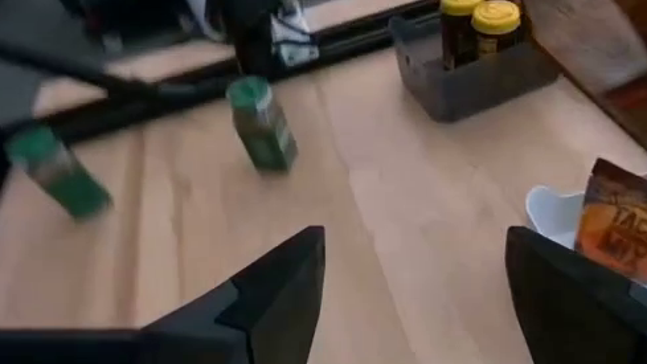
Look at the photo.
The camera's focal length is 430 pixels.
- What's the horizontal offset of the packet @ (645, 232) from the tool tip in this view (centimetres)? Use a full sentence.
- Measured left/right from the fingertips, the packet @ (645, 232) sits 17.6 cm right.
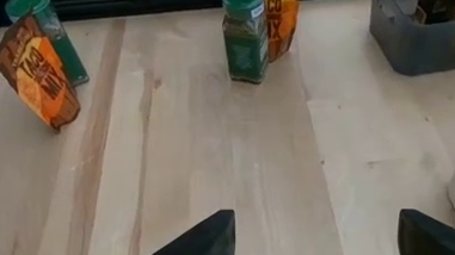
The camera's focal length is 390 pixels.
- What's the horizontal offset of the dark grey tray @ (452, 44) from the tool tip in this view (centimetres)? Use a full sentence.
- Measured left/right from the fingertips, the dark grey tray @ (452, 44) sits 19.2 cm right.
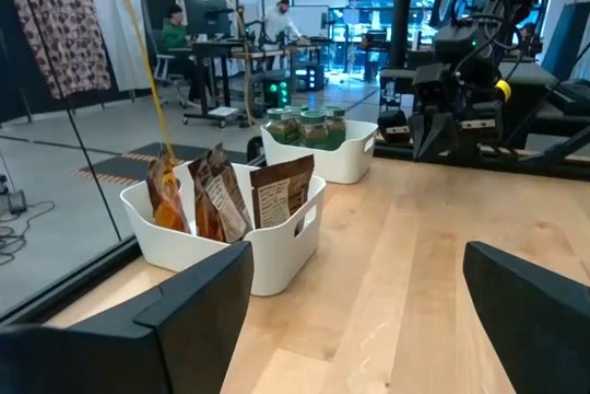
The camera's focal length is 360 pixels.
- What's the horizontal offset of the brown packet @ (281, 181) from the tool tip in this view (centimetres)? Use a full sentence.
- Measured left/right from the fingertips, the brown packet @ (281, 181) sits 5.3 cm left.
